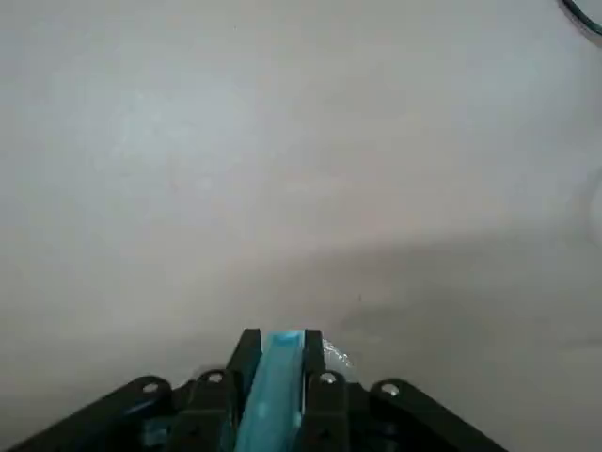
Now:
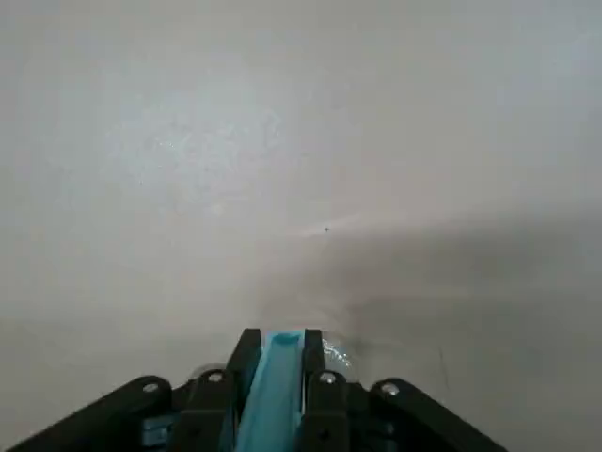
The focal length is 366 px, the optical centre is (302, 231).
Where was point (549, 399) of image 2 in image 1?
[430, 325]
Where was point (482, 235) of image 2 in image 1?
[391, 211]
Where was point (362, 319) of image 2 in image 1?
[307, 266]
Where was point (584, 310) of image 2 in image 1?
[454, 264]
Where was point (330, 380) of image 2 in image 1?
on the gripper
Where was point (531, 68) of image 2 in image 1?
[428, 100]
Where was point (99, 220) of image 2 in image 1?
[115, 184]
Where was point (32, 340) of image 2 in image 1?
[54, 274]
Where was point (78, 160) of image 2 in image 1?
[101, 137]
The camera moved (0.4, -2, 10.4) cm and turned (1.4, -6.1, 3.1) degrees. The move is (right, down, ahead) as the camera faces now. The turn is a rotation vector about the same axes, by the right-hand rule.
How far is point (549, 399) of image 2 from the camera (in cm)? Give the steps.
In image 1: (430, 325)
Lens distortion: small
With the camera's turn undone = (430, 325) rotated by (-1.4, 6.1, -3.1) degrees = (482, 331)
Disparity in y = 331 - 399 = -68 px
Pixels from centre = 331 - 231 = 100 px
Depth = (focal length * move down - pixels from centre * move ahead) / disparity = (366 * (-2) - 100 * 10.4) / (-68) = (-732 - 1040) / (-68) = -1772 / (-68) = 26.1 cm
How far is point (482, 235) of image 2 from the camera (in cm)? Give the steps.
In image 1: (391, 211)
Lens distortion: small
With the camera's turn undone = (391, 211) rotated by (-1.4, 6.1, -3.1) degrees = (432, 213)
Disparity in x = 432 - 482 = -50 px
Pixels from centre = 432 - 302 = 130 px
Depth = (focal length * move right - pixels from centre * move ahead) / disparity = (366 * 0.4 - 130 * 10.4) / (-50) = (146.4 - 1352) / (-50) = -1205.6 / (-50) = 24.1 cm
